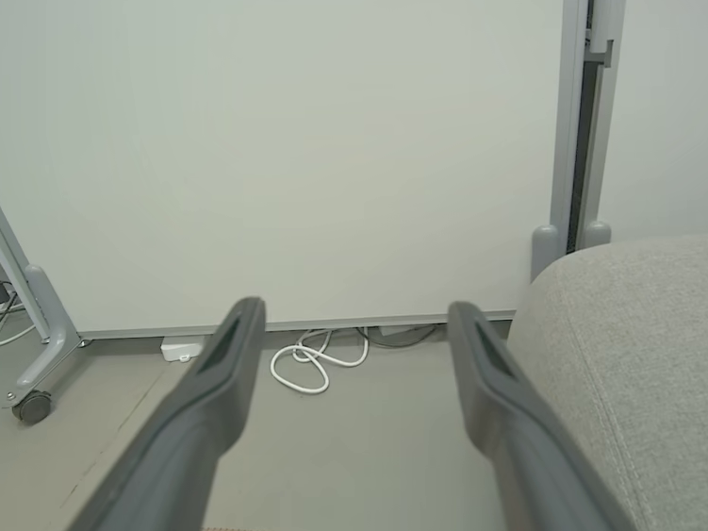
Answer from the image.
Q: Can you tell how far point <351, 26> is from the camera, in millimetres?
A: 630 mm
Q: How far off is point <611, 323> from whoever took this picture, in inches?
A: 13.2 in
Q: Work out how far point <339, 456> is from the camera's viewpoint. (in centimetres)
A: 67.7 cm
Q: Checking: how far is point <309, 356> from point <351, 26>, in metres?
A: 0.570 m
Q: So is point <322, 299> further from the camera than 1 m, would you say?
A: no
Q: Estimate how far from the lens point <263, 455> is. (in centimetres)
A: 70.0 cm
